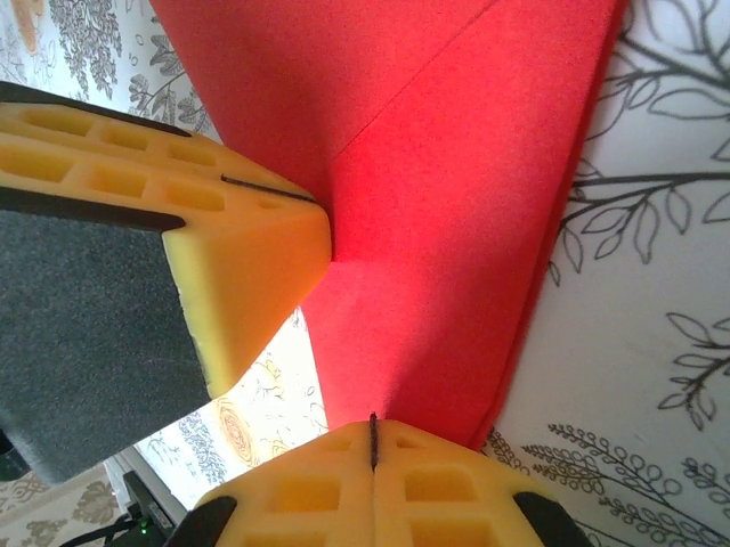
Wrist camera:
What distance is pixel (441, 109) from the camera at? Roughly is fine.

Looks like 7 centimetres.

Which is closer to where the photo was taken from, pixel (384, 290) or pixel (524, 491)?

Looks like pixel (524, 491).

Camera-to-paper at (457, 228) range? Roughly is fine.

Around 7 centimetres.

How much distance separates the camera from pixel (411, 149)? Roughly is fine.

Depth: 7 centimetres.

